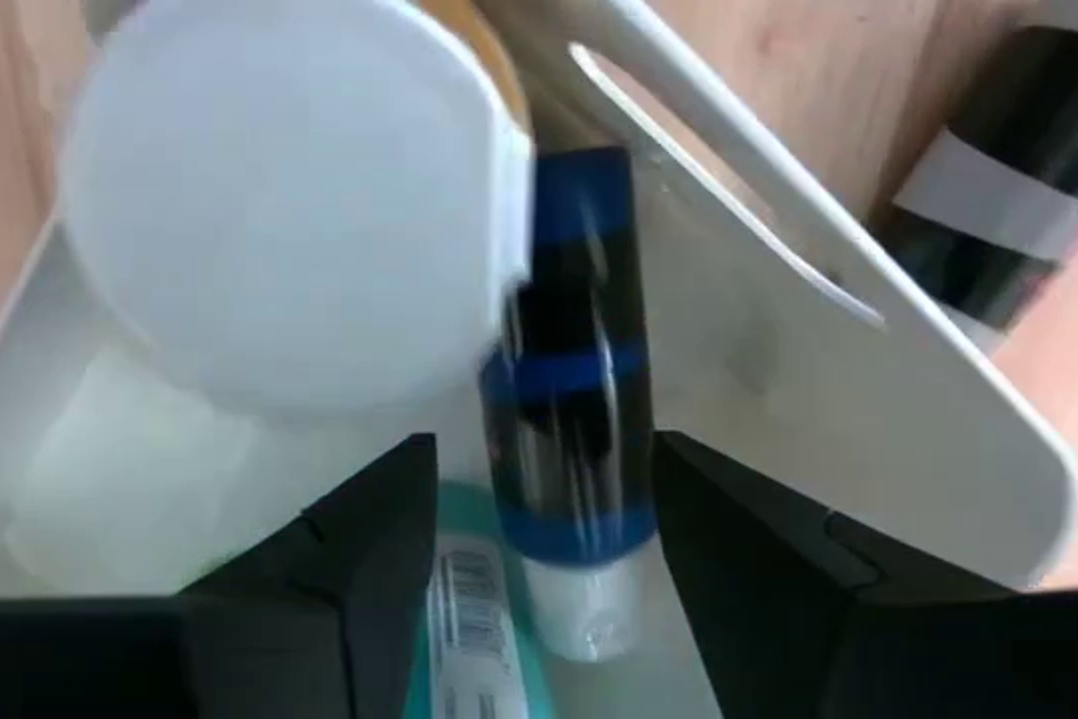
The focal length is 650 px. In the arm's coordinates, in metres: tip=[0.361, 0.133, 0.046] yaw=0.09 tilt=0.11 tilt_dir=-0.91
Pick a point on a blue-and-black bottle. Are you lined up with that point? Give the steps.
Blue-and-black bottle: pixel (561, 460)
Going straight down, the gripper lands at: (555, 440)
Offset right in the picture ≈ 0.002 m
Offset up in the picture ≈ -0.004 m
Picture right, in the arm's axes = (cos(yaw), sin(yaw)) = (cos(0.09), sin(0.09)) = (0.996, 0.090)
Picture up, in the arm's axes = (-sin(yaw), cos(yaw)) = (-0.090, 0.996)
Move = offset right × picture right + offset up × picture up = 0.002 × (0.996, 0.090) + (-0.004) × (-0.090, 0.996) = (0.002, -0.004) m
Target = tip + move = (0.361, 0.133) + (0.002, -0.004) = (0.363, 0.129) m
Distance to move = √(0.002² + (-0.004)²) = 0.004 m
Lined up (within 0.02 m)? 0.004 < 0.02, so yes
